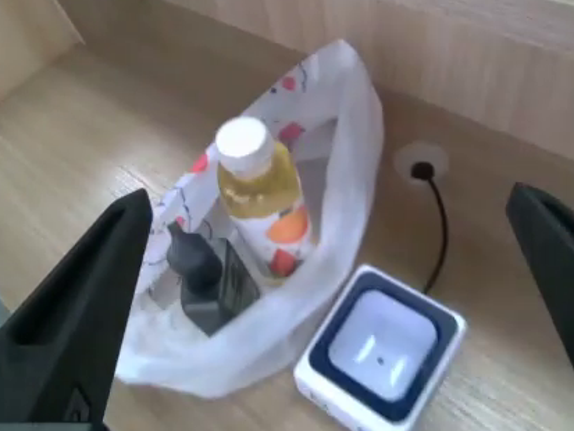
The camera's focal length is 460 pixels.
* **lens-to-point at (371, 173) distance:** 46.6 centimeters.
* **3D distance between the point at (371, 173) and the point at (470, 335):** 18.3 centimeters.
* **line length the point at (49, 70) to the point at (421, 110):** 57.9 centimeters.
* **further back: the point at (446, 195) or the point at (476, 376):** The point at (446, 195).
